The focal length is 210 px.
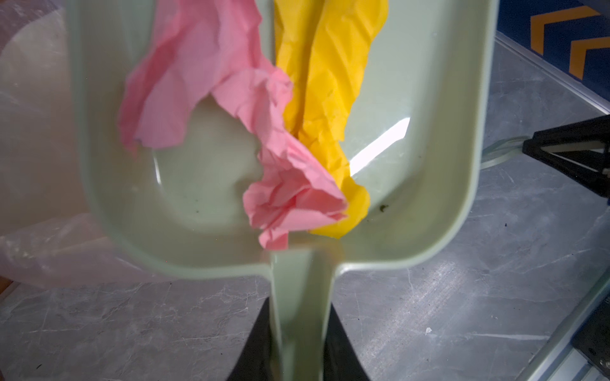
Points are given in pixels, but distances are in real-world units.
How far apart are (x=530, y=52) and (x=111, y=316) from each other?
3.253 feet

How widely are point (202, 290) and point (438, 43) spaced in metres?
0.453

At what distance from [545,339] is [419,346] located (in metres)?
0.183

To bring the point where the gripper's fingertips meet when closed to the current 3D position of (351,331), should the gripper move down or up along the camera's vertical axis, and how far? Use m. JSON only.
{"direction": "down", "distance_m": 0.174}

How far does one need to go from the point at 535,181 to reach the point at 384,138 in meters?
0.465

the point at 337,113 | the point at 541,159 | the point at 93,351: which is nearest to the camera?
the point at 337,113

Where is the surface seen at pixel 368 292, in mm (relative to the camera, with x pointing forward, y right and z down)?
(363, 119, 168)

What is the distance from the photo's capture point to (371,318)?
35.5 centimetres

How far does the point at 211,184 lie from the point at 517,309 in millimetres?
489

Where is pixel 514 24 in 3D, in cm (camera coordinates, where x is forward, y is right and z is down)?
(45.0, 45.7, -32.0)

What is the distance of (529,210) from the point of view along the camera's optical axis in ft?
1.176

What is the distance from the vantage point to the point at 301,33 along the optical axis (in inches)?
2.65

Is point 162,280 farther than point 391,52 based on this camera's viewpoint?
Yes

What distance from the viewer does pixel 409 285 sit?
358mm

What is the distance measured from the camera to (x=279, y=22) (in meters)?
0.066

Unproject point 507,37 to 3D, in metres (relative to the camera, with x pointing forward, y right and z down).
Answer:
(0.471, 0.463, -0.307)

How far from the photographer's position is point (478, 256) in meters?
0.355

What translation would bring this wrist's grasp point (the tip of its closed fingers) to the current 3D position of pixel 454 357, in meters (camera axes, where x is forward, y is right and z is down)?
(0.239, 0.245, 0.198)

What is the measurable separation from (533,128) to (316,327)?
1.763 feet

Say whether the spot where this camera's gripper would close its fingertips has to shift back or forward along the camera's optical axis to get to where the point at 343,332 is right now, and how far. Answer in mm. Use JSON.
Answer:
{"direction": "back", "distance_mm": 18}

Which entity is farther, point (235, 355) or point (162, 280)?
point (162, 280)

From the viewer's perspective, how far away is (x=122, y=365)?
1.273 ft

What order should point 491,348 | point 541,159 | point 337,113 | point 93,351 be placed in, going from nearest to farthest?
point 337,113, point 541,159, point 491,348, point 93,351

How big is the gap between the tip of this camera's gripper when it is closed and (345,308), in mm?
315

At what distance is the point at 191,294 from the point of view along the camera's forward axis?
397 millimetres

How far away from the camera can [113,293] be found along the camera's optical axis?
41.5cm

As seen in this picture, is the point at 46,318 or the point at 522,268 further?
the point at 46,318
